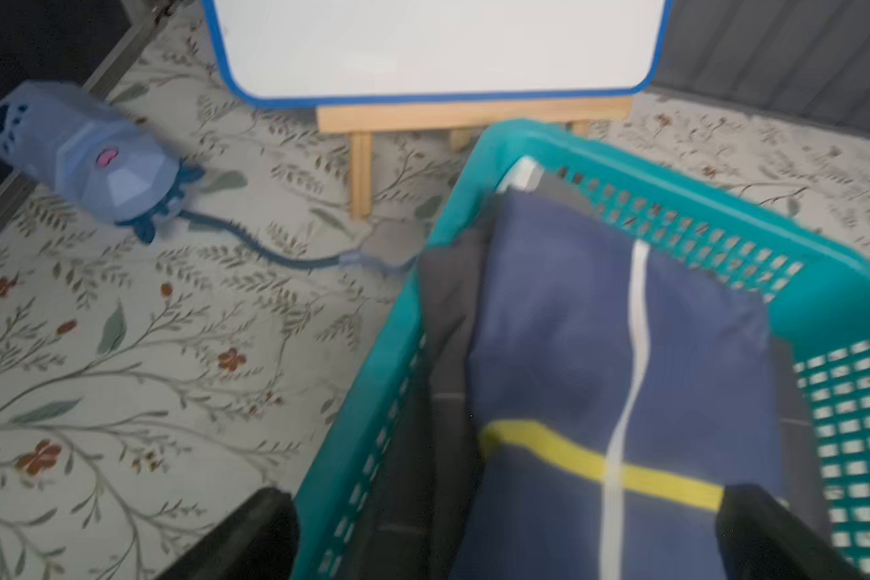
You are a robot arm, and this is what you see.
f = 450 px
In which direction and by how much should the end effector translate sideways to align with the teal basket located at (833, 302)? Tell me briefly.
Around 8.1 in right.
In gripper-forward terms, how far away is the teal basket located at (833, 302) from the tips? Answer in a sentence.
I'd say 6.8 in.
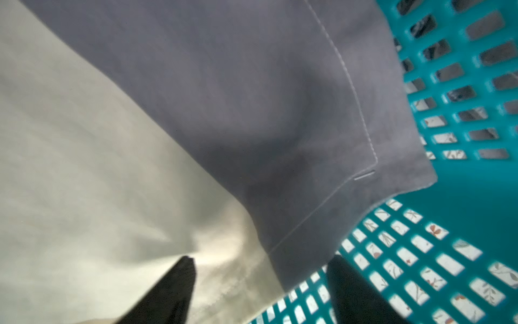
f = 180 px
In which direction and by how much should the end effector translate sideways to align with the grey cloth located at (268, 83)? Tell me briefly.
Around 0.2 in right.
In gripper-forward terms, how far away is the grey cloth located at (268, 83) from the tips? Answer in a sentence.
I'd say 1.1 in.
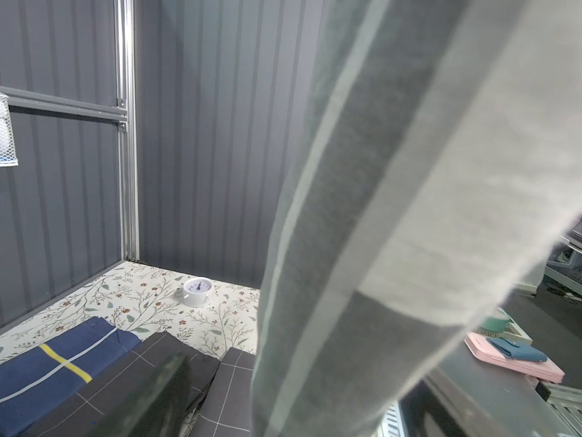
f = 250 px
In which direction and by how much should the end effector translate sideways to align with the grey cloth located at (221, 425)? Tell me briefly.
Around 4.4 in left.
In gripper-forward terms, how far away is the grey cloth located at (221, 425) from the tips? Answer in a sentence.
I'd say 6.4 in.
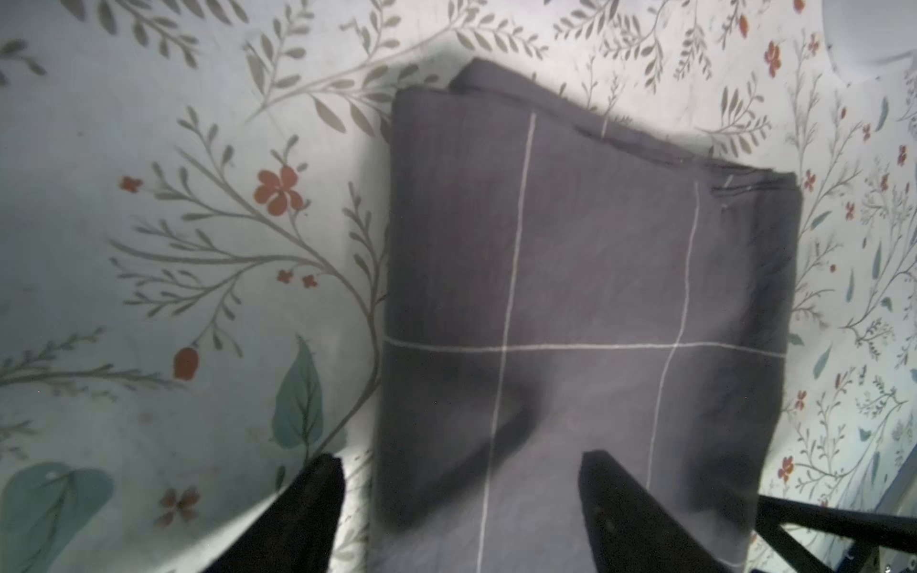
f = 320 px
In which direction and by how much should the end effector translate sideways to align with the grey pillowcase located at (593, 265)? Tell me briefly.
Around 2.0 in right.
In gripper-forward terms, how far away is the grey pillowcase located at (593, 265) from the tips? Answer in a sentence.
I'd say 1.9 in.
